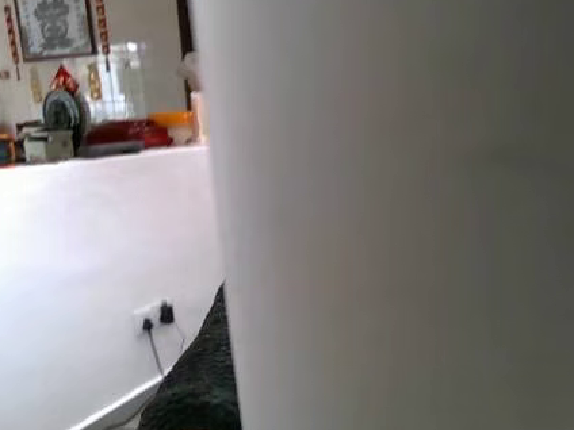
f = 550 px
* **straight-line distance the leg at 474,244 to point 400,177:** 0.8 centimeters
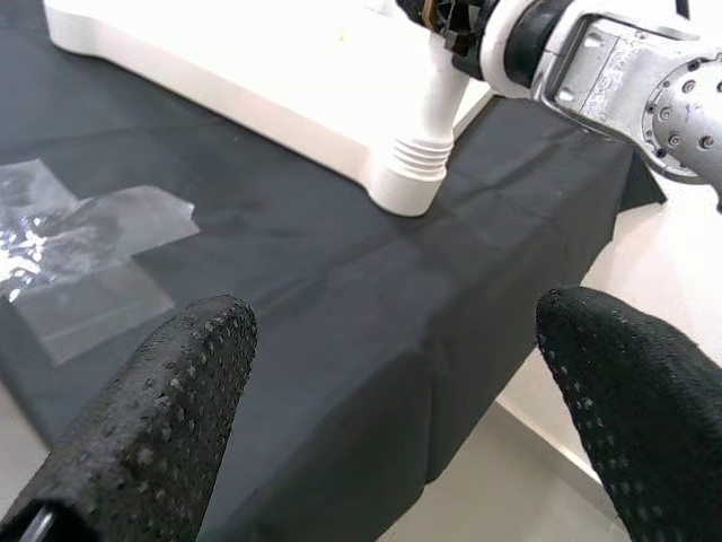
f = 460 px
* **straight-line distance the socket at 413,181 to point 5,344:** 24.4 centimeters
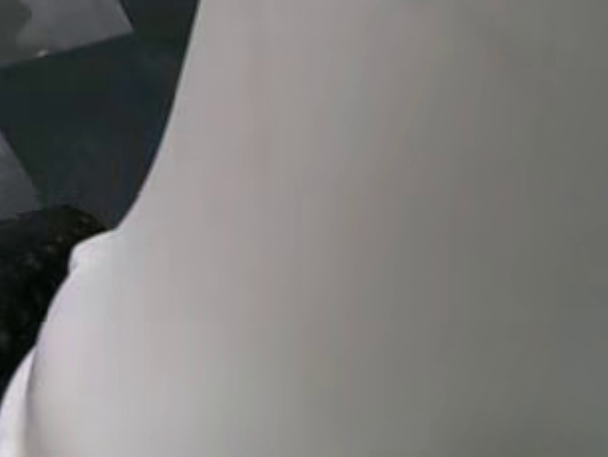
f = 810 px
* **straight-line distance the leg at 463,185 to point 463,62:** 0.9 centimeters
